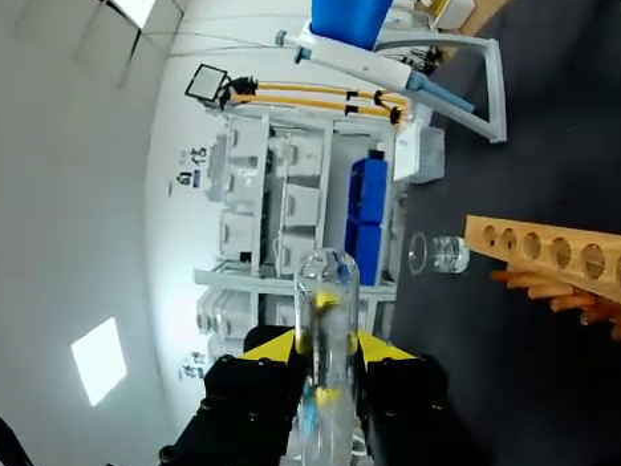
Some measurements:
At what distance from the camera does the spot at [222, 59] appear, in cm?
~220.2 cm

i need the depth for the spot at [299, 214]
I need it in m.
~1.764 m

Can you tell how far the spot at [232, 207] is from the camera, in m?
~1.926 m

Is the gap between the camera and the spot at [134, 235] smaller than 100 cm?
no

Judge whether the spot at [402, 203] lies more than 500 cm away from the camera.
no

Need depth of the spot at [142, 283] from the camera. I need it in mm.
~2433 mm

